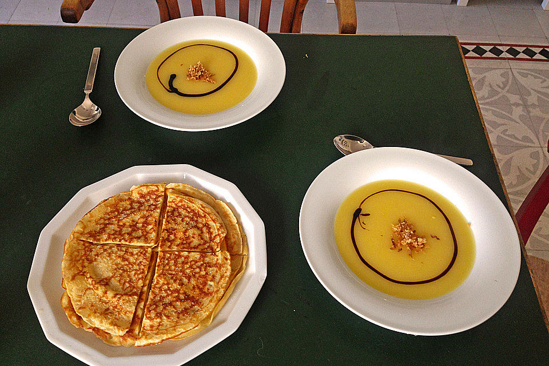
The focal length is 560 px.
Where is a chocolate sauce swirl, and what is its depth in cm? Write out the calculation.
Position in the image: (378, 271)
Edge pixels: (353, 219), (453, 263)
Size in pixels = sqrt((453 - 353)**2 + (263 - 219)**2) = 109 px
True size ~ 12.6 cm
Distance from the camera = focal length * true size / size in pixels = 560 * 12.6 / 109 = 64.7 cm
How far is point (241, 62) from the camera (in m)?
0.819
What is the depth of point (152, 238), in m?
0.634
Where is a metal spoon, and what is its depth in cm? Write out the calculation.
Position in the image: (363, 144)
Edge pixels: (333, 140), (472, 162)
Size in pixels = sqrt((472 - 333)**2 + (162 - 140)**2) = 141 px
True size ~ 18.6 cm
Distance from the camera = focal length * true size / size in pixels = 560 * 18.6 / 141 = 73.9 cm
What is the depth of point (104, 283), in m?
0.598
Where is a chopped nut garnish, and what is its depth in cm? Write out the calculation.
Position in the image: (406, 238)
Edge pixels: (393, 225), (422, 251)
Size in pixels = sqrt((422 - 393)**2 + (251 - 225)**2) = 39 px
True size ~ 4.3 cm
Distance from the camera = focal length * true size / size in pixels = 560 * 4.3 / 39 = 61.7 cm
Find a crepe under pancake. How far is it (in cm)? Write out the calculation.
Position in the image: (160, 266)
Edge pixels: (63, 307), (239, 230)
Size in pixels = sqrt((239 - 63)**2 + (307 - 230)**2) = 192 px
True size ~ 20.9 cm
Distance from the camera = focal length * true size / size in pixels = 560 * 20.9 / 192 = 61.0 cm
